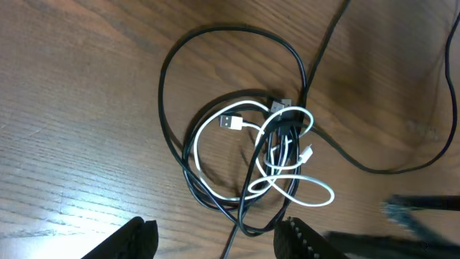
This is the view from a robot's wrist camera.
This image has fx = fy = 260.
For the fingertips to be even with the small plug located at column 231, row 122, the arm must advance 18cm.
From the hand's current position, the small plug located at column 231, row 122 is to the right.
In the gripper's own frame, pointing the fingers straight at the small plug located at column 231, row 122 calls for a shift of 2cm right and 3cm down.
